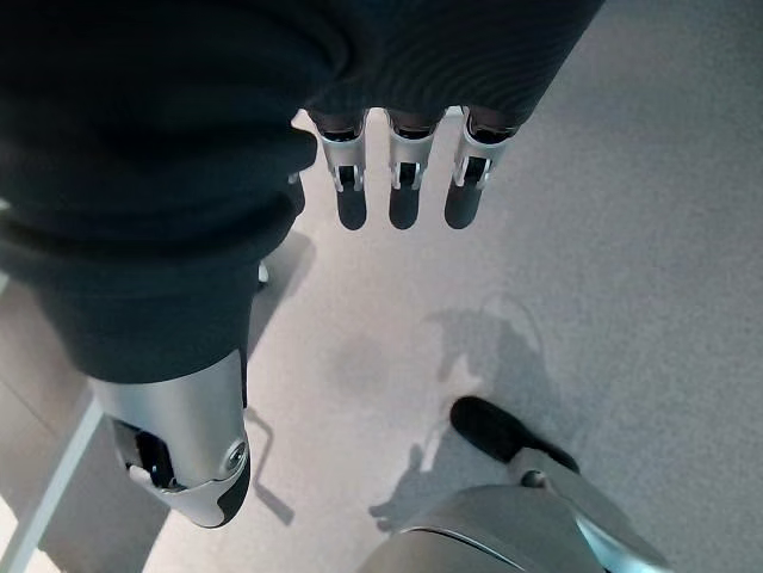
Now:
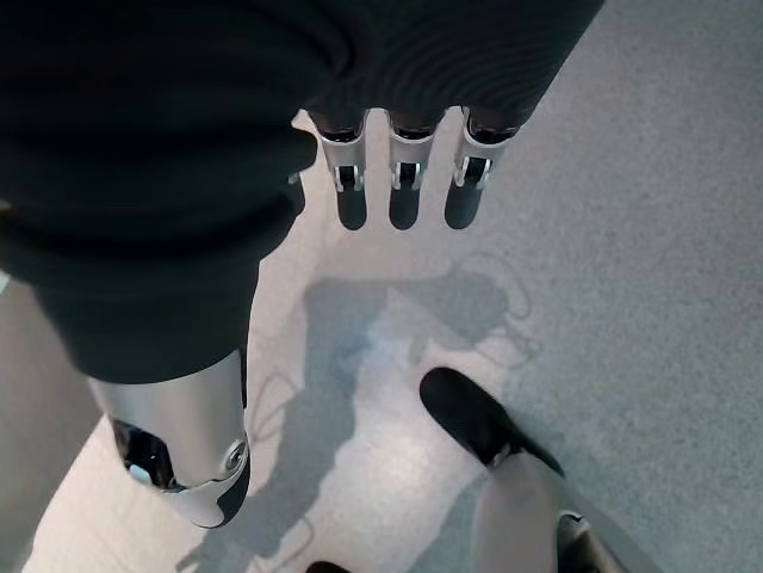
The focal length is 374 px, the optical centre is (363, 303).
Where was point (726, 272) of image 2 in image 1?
[674, 295]
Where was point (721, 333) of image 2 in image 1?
[679, 342]
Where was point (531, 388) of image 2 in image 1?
[538, 403]
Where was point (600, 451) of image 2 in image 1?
[601, 448]
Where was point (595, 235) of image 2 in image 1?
[568, 278]
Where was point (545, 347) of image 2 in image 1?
[544, 370]
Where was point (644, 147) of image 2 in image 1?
[594, 207]
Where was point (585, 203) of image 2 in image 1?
[557, 254]
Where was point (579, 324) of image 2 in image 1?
[568, 348]
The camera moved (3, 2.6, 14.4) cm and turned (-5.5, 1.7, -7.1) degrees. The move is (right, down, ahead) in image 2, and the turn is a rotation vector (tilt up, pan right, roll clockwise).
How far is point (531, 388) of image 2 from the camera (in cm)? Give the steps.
Match in image 1: (538, 403)
Lens distortion: small
Corrected for the turn = (538, 403) rotated by (5.5, -1.7, 7.1) degrees = (510, 384)
Parallax in x = 510 − 531 = -21 px
Pixels from centre = 510 − 363 = 147 px
Depth = (focal length × move right − pixels from centre × move ahead) ÷ parallax = (374 × 3 − 147 × 14.4) ÷ (-21) = (1122 − 2116.8) ÷ (-21) = -994.8 ÷ (-21) = 47.4 cm
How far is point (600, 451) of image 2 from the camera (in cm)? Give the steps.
Match in image 1: (601, 448)
Lens distortion: small
Corrected for the turn = (601, 448) rotated by (5.5, -1.7, 7.1) degrees = (561, 432)
Parallax in x = 561 − 600 = -39 px
Pixels from centre = 561 − 363 = 198 px
Depth = (focal length × move right − pixels from centre × move ahead) ÷ parallax = (374 × 3 − 198 × 14.4) ÷ (-39) = (1122 − 2851.2) ÷ (-39) = -1729.2 ÷ (-39) = 44.3 cm
